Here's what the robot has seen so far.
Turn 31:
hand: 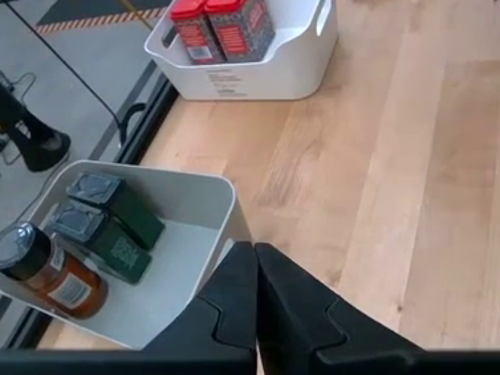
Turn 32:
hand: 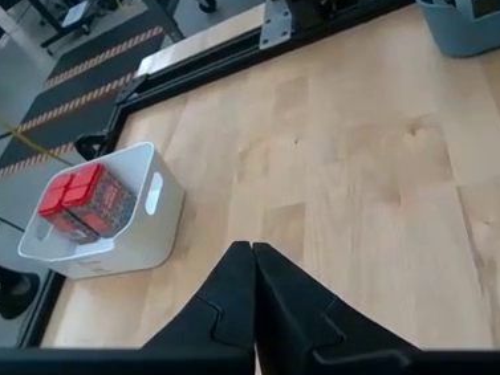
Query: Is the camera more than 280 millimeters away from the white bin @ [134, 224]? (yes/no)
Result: Yes.
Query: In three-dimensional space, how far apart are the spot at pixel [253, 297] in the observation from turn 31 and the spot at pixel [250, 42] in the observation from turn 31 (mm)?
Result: 462
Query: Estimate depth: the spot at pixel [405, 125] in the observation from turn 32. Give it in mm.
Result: 461
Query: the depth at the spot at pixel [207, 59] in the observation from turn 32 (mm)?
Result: 730
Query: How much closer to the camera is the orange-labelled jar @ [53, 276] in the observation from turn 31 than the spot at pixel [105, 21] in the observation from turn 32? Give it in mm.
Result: 3616
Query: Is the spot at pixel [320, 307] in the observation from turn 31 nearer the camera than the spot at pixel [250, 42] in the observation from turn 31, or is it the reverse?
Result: spot at pixel [320, 307] in the observation from turn 31
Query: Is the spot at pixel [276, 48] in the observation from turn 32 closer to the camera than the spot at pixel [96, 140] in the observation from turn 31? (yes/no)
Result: Yes.
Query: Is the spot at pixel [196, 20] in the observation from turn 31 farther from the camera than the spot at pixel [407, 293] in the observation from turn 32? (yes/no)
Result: Yes.
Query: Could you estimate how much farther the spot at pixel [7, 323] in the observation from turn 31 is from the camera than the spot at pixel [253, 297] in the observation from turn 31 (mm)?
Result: 1453
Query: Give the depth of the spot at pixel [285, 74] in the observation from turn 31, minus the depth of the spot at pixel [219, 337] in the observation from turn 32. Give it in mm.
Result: 380
